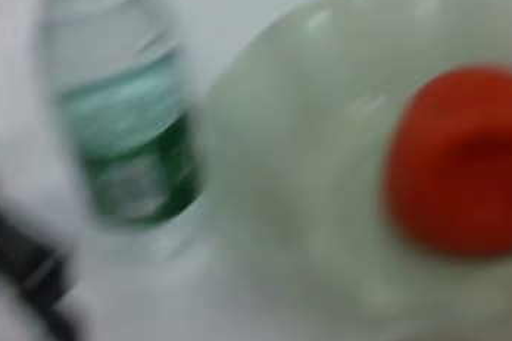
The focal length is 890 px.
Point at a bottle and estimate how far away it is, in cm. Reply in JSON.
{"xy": [112, 56], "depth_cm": 35.2}
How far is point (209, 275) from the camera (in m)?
0.424
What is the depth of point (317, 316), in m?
0.401
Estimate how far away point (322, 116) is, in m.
0.470
